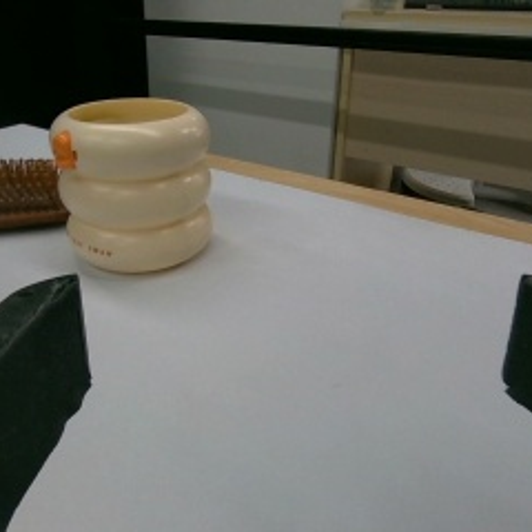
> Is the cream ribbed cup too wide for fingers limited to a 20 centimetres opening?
No.
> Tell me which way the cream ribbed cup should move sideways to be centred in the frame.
right
